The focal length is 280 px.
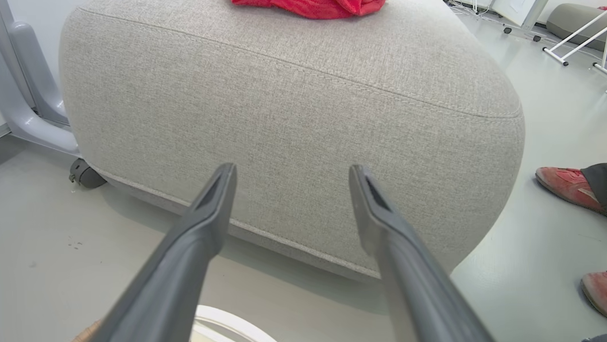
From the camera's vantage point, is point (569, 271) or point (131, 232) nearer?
point (131, 232)

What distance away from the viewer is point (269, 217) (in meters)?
0.320

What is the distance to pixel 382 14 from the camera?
0.316 metres

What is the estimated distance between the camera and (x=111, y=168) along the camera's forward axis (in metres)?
0.351

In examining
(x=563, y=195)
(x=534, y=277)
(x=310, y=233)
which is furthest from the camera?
(x=563, y=195)

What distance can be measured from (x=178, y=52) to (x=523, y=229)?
0.694 metres

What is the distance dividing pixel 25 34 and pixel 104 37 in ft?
1.034

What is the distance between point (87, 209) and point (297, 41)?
431 millimetres

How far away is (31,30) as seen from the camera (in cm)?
42.1

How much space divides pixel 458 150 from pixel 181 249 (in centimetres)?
24.0

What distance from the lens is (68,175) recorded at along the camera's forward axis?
0.474 metres

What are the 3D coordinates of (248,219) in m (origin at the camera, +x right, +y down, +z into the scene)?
(-0.065, 0.058, 0.333)

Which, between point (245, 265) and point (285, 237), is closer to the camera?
point (285, 237)

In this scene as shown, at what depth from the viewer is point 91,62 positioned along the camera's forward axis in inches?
10.84

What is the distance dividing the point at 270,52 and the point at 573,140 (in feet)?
3.873

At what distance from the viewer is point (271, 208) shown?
309mm

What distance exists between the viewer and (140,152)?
1.028 ft

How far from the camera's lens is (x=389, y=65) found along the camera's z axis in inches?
9.99

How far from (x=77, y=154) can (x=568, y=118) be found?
1.576m

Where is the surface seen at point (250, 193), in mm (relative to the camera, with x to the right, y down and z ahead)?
(-57, 25, 305)

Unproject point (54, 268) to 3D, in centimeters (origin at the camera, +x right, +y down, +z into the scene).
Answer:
(-34.0, 13.5, 35.7)

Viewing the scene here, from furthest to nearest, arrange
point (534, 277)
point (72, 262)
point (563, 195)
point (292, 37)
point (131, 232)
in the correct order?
point (563, 195)
point (534, 277)
point (131, 232)
point (72, 262)
point (292, 37)

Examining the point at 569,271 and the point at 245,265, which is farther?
the point at 569,271
